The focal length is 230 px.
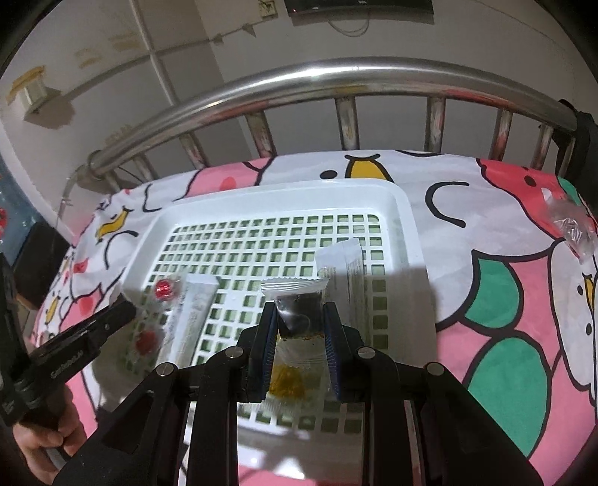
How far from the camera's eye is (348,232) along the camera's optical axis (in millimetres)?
218

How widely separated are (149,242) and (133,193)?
24.3 centimetres

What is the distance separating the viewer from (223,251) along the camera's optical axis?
0.783ft

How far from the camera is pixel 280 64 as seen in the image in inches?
38.43

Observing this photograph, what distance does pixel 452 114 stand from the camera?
948mm

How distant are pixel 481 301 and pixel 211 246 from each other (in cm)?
28.2

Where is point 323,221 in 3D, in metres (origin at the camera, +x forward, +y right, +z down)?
(0.234, 0.027, -0.030)

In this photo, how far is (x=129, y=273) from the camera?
22.4cm

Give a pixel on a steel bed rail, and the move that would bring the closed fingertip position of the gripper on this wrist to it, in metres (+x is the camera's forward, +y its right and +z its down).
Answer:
(336, 75), offset (0.106, 0.051, -0.266)

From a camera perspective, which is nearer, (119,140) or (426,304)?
(426,304)

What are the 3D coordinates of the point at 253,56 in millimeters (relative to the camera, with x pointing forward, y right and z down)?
(939, -244, -1093)

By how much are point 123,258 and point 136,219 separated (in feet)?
0.337

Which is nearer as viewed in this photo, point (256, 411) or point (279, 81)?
point (256, 411)

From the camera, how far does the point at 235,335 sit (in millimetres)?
176

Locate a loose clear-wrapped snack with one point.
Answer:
[572,224]

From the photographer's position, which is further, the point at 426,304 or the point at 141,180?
the point at 141,180

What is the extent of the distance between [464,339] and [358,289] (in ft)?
0.336

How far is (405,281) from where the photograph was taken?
6.23 inches

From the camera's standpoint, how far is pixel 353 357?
0.075 metres

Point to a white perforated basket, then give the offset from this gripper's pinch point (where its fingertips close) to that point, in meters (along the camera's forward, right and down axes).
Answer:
(407, 224), offset (0.051, 0.093, -0.059)
